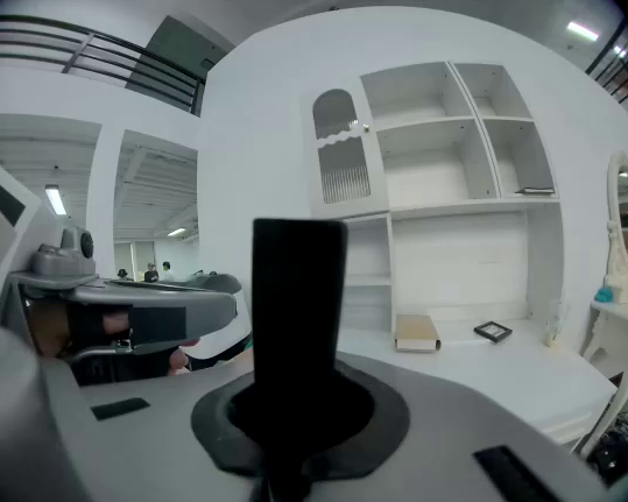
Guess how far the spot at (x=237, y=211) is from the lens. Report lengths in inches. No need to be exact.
about 50 in
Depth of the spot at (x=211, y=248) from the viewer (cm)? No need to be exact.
about 144 cm
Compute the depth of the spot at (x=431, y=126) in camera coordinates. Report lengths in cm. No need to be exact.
about 52 cm
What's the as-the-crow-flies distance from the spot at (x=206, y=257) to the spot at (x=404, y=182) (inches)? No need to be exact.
about 65 in
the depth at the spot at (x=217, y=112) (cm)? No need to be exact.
about 139 cm
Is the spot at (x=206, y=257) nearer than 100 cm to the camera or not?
no
